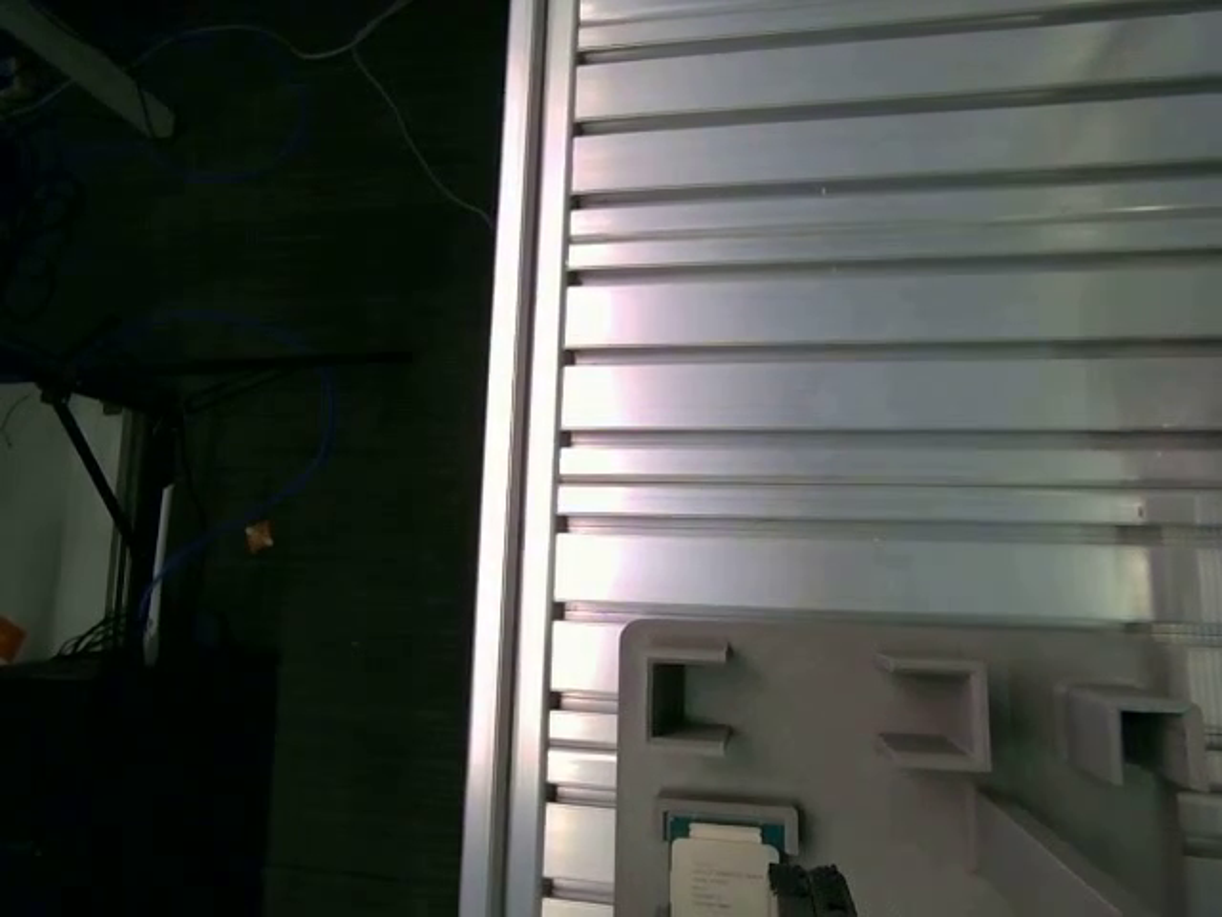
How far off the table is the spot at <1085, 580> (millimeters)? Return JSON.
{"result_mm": 0}

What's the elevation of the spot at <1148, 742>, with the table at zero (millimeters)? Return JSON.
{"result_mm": 22}

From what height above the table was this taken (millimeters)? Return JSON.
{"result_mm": 337}

